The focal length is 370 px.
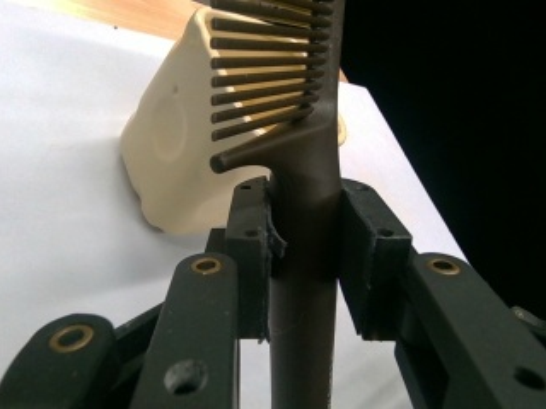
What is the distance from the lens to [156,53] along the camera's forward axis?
31.1 cm

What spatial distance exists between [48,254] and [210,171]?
0.095 metres

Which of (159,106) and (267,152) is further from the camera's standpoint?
(159,106)

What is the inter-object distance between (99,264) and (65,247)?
0.064 feet

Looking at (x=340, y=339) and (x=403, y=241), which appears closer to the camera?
(x=403, y=241)

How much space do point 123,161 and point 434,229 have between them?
40.5cm

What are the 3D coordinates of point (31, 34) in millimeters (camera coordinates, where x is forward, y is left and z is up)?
(241, 163, 114)

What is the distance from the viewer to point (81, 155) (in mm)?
221

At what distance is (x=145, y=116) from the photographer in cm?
20.4

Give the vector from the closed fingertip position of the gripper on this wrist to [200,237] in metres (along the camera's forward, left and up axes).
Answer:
(0.139, 0.057, -0.016)

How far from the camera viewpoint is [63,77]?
0.240m

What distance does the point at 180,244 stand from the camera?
0.238 m

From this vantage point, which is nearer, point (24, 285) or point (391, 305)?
point (391, 305)

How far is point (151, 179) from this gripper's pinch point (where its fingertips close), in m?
0.123

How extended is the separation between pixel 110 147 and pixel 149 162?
5.0cm

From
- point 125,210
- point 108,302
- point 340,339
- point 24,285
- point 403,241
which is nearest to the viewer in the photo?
point 403,241

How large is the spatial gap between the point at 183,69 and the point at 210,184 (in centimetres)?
5.7

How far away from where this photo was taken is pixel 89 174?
21.9cm

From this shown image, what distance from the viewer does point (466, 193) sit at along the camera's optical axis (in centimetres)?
113.2

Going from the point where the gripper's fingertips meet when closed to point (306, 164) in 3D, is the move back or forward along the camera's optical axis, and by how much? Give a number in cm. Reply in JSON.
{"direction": "back", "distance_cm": 2.3}

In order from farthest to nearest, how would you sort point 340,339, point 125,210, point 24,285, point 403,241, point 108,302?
point 340,339 → point 125,210 → point 108,302 → point 24,285 → point 403,241

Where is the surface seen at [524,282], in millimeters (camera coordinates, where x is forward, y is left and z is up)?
(1047, -702, -217)

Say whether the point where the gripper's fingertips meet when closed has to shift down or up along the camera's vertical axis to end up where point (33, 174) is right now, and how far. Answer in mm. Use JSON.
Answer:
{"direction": "up", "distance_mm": 23}

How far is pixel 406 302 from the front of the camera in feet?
0.250

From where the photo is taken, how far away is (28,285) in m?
0.172

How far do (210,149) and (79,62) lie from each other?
15.5 centimetres

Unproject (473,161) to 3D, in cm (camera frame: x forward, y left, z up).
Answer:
(111.0, -59.4, 12.9)
